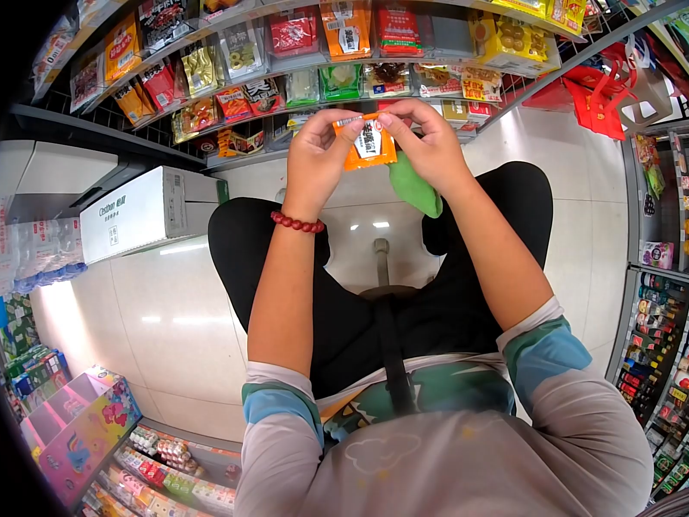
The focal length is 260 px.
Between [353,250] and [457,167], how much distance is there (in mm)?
643

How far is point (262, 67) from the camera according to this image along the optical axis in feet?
1.214

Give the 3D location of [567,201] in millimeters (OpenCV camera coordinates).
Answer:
(952, -256, 825)

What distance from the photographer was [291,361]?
1.082 feet

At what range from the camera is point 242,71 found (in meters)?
0.373

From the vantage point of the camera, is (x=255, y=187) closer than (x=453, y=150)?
No

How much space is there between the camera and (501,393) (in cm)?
33.9

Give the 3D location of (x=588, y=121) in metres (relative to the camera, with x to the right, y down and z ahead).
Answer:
(0.732, -0.440, 0.466)

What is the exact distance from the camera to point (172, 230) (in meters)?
0.569

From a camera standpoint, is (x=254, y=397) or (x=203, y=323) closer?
(x=254, y=397)

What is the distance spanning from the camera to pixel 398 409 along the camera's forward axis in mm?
329

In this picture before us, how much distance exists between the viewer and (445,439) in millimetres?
236

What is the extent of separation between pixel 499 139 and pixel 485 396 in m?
0.917

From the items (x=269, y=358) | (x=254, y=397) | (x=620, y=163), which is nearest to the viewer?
(x=254, y=397)

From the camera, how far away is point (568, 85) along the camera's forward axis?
468mm

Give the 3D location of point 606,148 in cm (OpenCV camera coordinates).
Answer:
(133.4, -59.8, 76.2)

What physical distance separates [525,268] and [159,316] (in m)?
1.339

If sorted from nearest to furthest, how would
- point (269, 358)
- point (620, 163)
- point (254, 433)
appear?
point (254, 433) → point (269, 358) → point (620, 163)

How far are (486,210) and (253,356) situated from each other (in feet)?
1.192

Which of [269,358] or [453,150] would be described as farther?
[269,358]

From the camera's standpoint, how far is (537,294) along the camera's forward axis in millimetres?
293

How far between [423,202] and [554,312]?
0.799ft

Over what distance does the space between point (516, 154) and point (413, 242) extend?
1.848 ft
